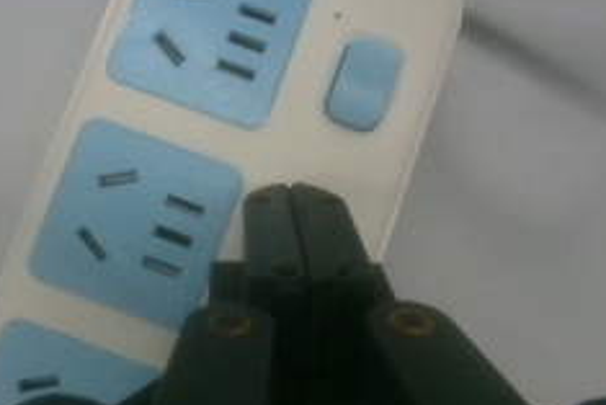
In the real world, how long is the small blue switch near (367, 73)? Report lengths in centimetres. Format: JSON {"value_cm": 1.9}
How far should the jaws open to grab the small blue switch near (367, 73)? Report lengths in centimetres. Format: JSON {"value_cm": 1.2}
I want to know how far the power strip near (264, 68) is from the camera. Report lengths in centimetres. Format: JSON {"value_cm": 11.5}
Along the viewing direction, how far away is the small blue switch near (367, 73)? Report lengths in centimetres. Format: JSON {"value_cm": 11.4}
